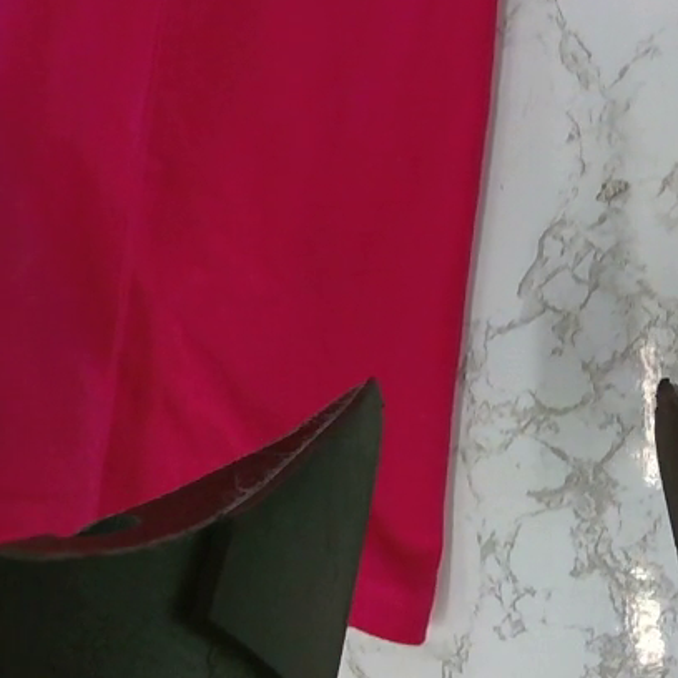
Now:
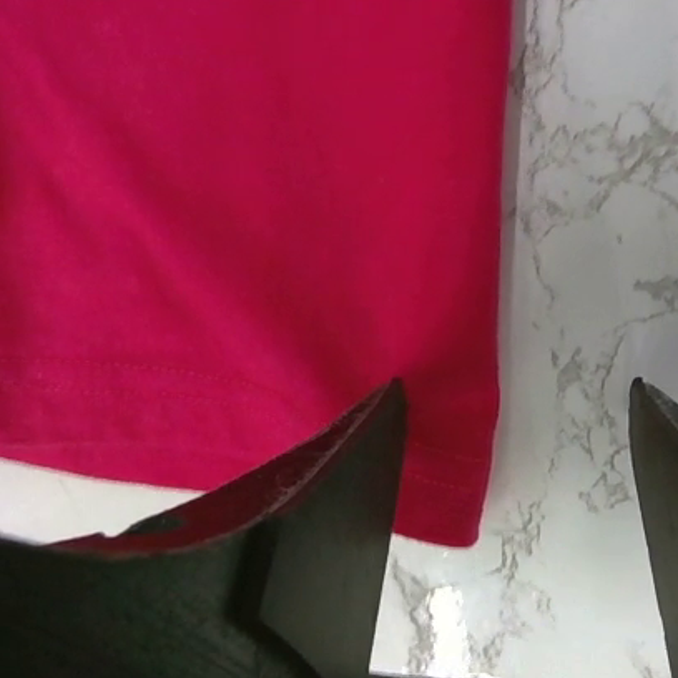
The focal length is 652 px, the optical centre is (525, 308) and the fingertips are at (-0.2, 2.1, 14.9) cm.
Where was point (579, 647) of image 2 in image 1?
out of view
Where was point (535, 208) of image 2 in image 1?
[469, 447]
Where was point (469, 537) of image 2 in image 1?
[419, 638]
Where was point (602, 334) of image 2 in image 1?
[508, 522]
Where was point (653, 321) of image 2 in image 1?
[538, 515]
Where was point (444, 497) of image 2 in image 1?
[400, 607]
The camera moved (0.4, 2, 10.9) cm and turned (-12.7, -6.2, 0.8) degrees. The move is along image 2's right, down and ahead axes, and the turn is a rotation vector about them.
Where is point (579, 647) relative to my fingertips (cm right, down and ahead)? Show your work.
In image 1: out of view, so can't triangulate
Depth by eye: about 17.1 cm
Right of the camera = (x - centre x) * depth / focal length = (579 - 525) * 17.1 / 652 = 1.4 cm
Down from the camera = (y - centre y) * depth / focal length = (647 - 308) * 17.1 / 652 = 8.9 cm
Offset = (right, down, depth) - fingertips = (1.4, 8.9, 17.1) - (-0.2, 2.1, 14.9) = (1.6, 6.8, 2.2) cm
Between the fingers? no
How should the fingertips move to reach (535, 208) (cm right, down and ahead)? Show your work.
In image 1: (469, 447)
Lens distortion: small
Without the rotation = (469, 447) rotated by (12.7, 6.2, -0.8) degrees = (541, 300)
Disparity in y = 300 - 208 = 92 px
Pixels from centre = 300 - 308 = -8 px
Depth = (focal length * move down - pixels from centre * move ahead) / disparity = (652 * 2 - (-8) * 10.9) / 92 = (1304 - (-87.2)) / 92 = 1391.2 / 92 = 15.1 cm
Right of the camera = (x - centre x) * depth / focal length = (535 - 525) * 15.1 / 652 = 0.2 cm
Down from the camera = (y - centre y) * depth / focal length = (208 - 308) * 15.1 / 652 = -2.3 cm
Offset = (right, down, depth) - fingertips = (0.2, -2.3, 15.1) - (-0.2, 2.1, 14.9) = (0.4, -4.4, 0.2) cm
Between the fingers? no
